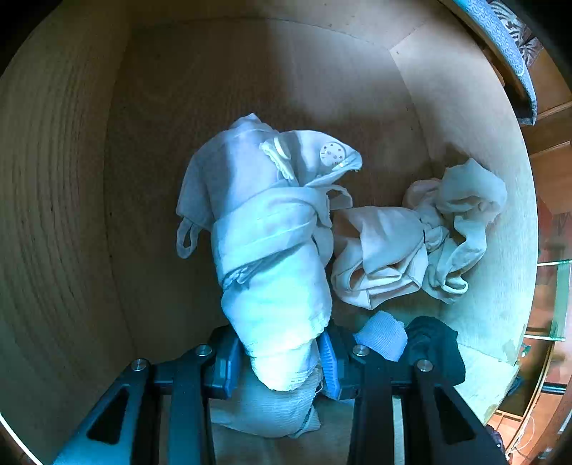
> Do you think the crumpled cream cloth at (411, 247) or point (333, 366) is closer to the camera? Reply in plain English.
Of the crumpled cream cloth at (411, 247) and point (333, 366), the lower depth value goes to point (333, 366).
> Guess how far point (381, 370) is from the lens. Reply in plain English.
Seen from the camera, point (381, 370) lies at a depth of 6.6 cm.
> Give me the range from the camera to point (225, 363). Reply in plain English.
Looking through the camera, point (225, 363) is about 7.7 cm away.
> Compute the depth difference, point (389, 255) minus point (332, 356). Reply in plain English.
The distance from the camera to point (389, 255) exceeds that to point (332, 356) by 13.1 cm.
> Need depth of point (302, 338) from the camera. Reply in plain English.
From where the picture was taken, point (302, 338) is about 8.5 cm away.
> Checking: how far is point (354, 353) from my camera right now? Reply in plain English.
From the lens, point (354, 353) is about 7.8 cm away.
